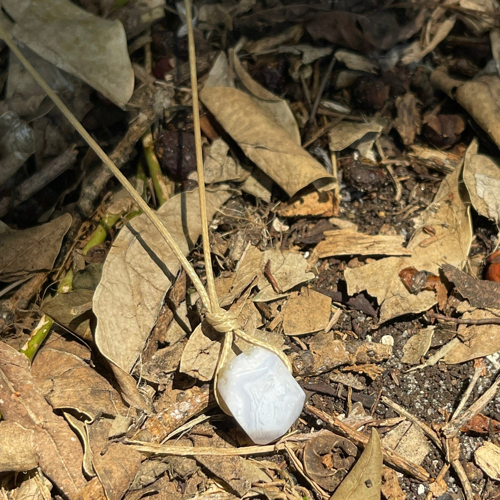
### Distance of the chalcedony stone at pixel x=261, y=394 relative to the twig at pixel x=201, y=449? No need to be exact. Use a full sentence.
A straight line from the twig at pixel x=201, y=449 to the chalcedony stone at pixel x=261, y=394 would be 17 mm long.

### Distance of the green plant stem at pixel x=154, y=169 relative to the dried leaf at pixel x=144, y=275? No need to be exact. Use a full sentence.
A straight line from the dried leaf at pixel x=144, y=275 to the green plant stem at pixel x=154, y=169 would be 30 mm long.

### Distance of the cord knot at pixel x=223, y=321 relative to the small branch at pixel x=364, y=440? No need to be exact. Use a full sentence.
A straight line from the small branch at pixel x=364, y=440 to the cord knot at pixel x=223, y=321 would be 36 mm long.

